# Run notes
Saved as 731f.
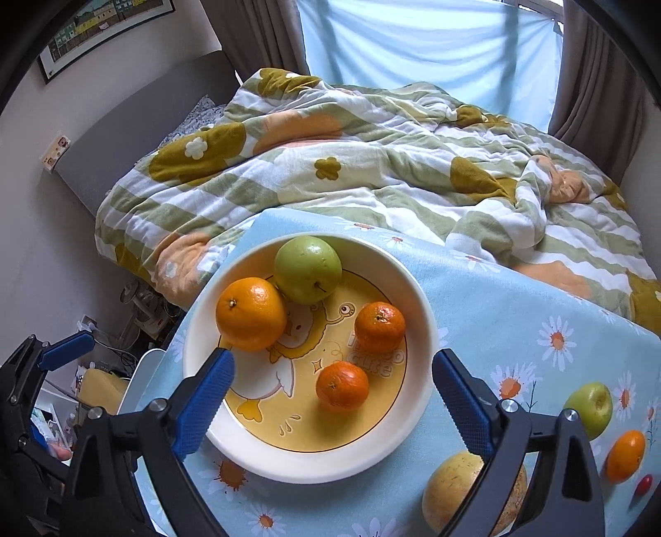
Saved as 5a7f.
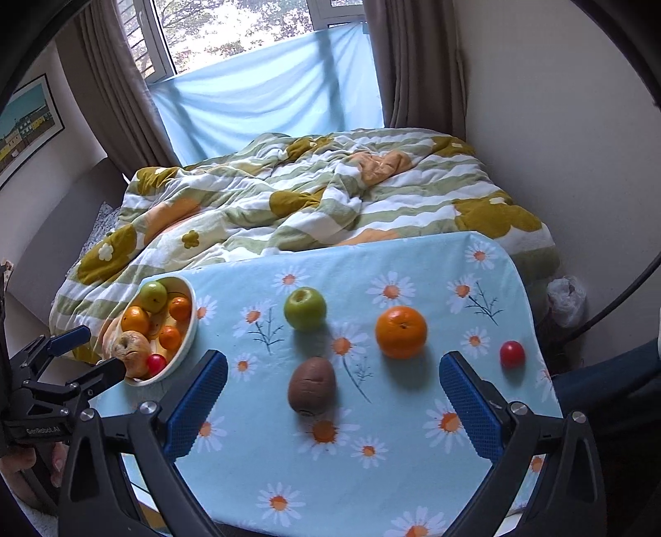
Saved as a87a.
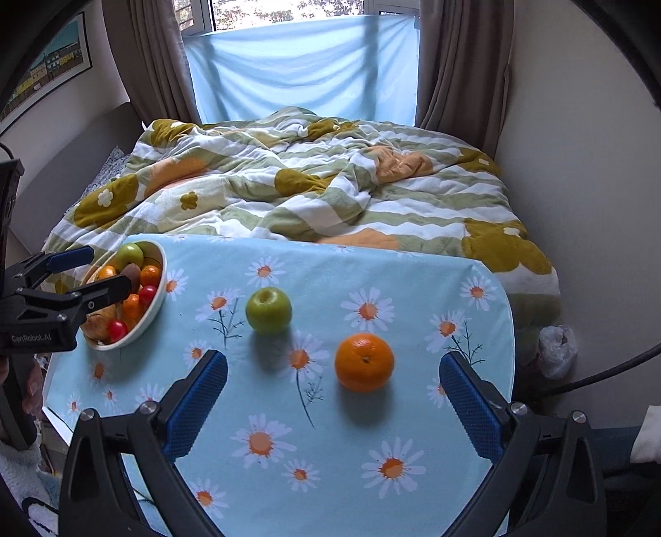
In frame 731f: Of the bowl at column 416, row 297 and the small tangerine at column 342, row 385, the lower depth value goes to the small tangerine.
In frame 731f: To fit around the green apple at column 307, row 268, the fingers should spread 53 millimeters.
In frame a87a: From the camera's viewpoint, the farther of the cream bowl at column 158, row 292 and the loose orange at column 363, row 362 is the cream bowl.
